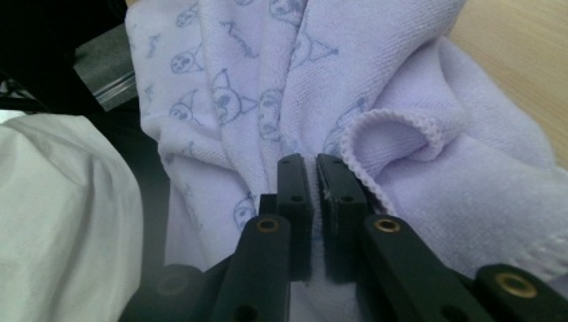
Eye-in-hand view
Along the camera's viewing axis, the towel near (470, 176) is 4 inches out.
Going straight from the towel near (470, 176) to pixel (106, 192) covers 10 inches.
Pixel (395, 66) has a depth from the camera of 5 inches.
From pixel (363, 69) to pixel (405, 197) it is 2 inches.
